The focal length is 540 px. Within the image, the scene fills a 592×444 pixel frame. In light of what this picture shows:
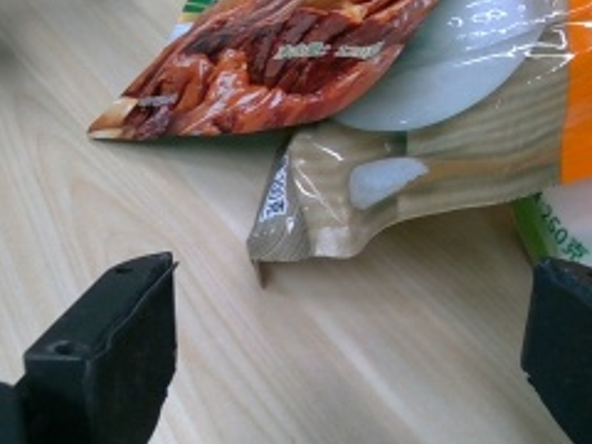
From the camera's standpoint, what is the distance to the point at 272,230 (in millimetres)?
170

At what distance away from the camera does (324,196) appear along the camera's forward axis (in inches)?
6.64

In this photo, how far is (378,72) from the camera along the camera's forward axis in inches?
6.77

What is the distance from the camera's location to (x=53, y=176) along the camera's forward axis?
9.33 inches

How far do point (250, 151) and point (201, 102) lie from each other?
0.03m

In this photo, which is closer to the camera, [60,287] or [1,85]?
[60,287]

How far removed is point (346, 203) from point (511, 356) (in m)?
0.07

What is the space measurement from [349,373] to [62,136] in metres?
0.18

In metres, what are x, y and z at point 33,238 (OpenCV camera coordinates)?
(-0.106, 0.007, 0.216)

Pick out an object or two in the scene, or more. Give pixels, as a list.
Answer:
- small clear tan packet (393, 183)

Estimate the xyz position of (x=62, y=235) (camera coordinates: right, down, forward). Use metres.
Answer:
(-0.093, 0.006, 0.214)

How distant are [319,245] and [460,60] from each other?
0.232 ft

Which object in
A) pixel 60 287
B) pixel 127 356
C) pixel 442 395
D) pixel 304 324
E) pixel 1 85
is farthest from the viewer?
pixel 1 85

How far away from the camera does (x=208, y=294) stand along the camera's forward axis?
18.6cm

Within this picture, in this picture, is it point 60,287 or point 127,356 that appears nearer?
point 127,356

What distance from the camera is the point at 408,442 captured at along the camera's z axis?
14.5 centimetres

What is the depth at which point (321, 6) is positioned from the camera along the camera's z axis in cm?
21.2

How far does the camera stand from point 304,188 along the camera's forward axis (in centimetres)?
17.2
